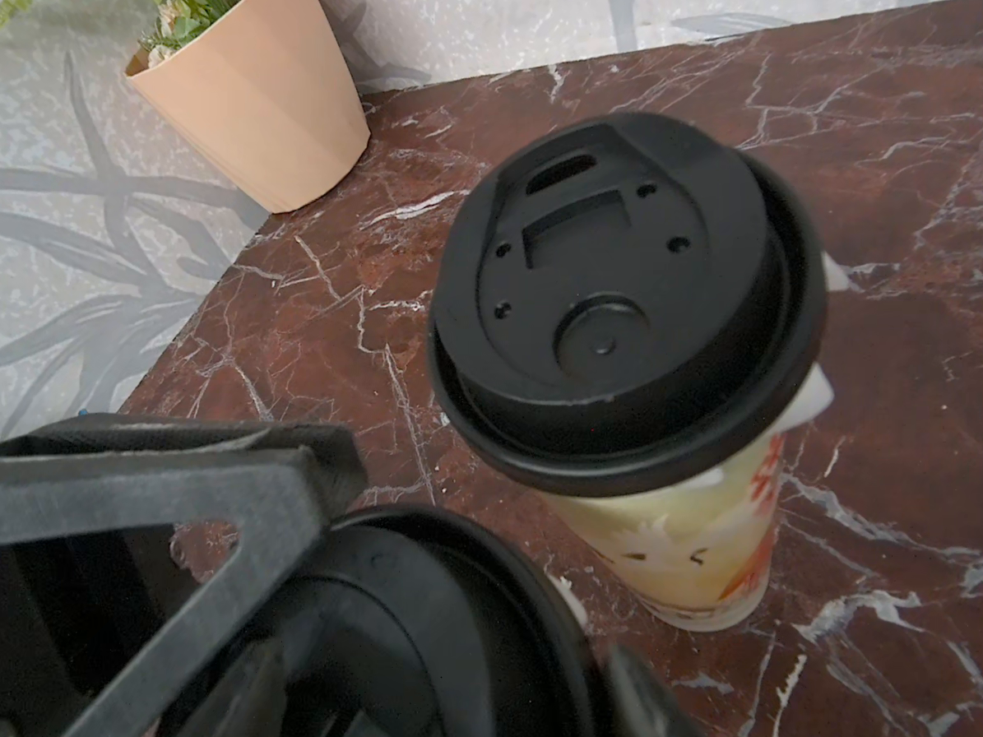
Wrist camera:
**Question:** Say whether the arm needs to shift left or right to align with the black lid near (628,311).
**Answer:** right

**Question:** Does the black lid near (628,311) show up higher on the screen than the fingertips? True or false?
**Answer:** true

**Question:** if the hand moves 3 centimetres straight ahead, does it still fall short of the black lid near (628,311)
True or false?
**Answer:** true

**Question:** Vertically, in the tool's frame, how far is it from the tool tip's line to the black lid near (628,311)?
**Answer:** up 4.5 centimetres

